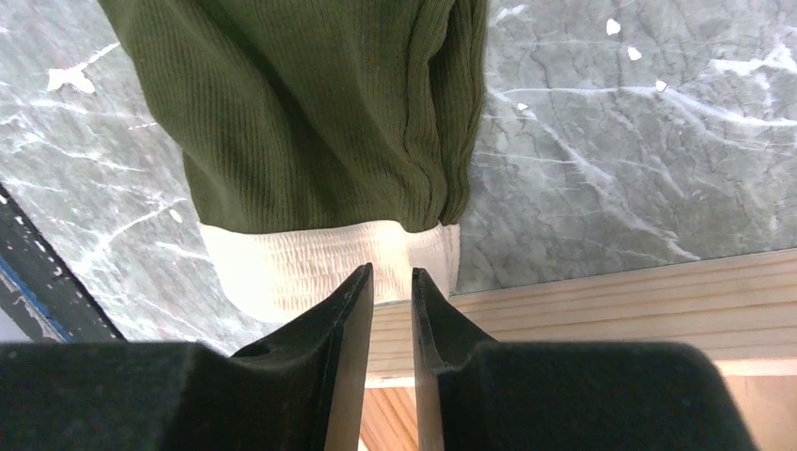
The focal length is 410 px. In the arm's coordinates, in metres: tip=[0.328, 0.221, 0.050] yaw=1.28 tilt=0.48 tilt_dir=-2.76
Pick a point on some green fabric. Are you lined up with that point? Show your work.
Green fabric: pixel (314, 96)
Spot straight below the gripper: (409, 243)
Error right in the picture ~ -0.035 m
Error up in the picture ~ 0.057 m
Picture right, in the arm's axes = (cos(yaw), sin(yaw)) = (cos(1.28), sin(1.28)) = (0.287, 0.958)
Picture up, in the arm's axes = (-sin(yaw), cos(yaw)) = (-0.958, 0.287)
Move = error right * picture right + error up * picture up = -0.035 * (0.287, 0.958) + 0.057 * (-0.958, 0.287) = (-0.065, -0.017) m
New position = tip + move = (0.328, 0.221) + (-0.065, -0.017) = (0.263, 0.204) m
Distance to move = sqrt((-0.065)**2 + (-0.017)**2) = 0.067 m
Lined up (within 0.02 m)? 0.067 >= 0.02, so no
